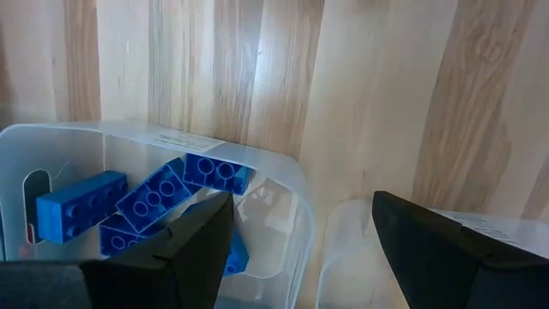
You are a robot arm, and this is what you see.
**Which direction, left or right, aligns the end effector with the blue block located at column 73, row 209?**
left

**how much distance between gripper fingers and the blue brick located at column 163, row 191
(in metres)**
0.155 m

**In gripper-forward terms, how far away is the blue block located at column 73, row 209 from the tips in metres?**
0.074 m

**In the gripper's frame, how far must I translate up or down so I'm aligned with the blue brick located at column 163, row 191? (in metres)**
0.048 m down

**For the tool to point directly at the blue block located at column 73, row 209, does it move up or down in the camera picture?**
down

